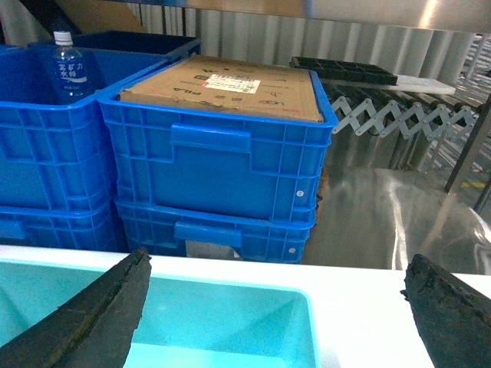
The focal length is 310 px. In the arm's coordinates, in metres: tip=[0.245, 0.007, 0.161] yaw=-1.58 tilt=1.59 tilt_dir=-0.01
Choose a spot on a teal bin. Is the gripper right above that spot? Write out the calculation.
Teal bin: pixel (308, 306)
Where the gripper would land: (263, 359)
Error right in the picture ≈ 0.049 m
Error up in the picture ≈ 0.109 m
Picture right, in the arm's axes = (cos(yaw), sin(yaw)) = (cos(-1.58), sin(-1.58)) = (-0.009, -1.000)
Picture up, in the arm's axes = (-sin(yaw), cos(yaw)) = (1.000, -0.009)
Move = error right · picture right + error up · picture up = 0.049 · (-0.009, -1.000) + 0.109 · (1.000, -0.009) = (0.109, -0.050) m
New position = tip + move = (0.245, 0.007) + (0.109, -0.050) = (0.354, -0.043) m
Length of the move = √(0.109² + (-0.050)²) = 0.120 m
Lined up (within 0.02 m)? 0.120 ≥ 0.02, so no
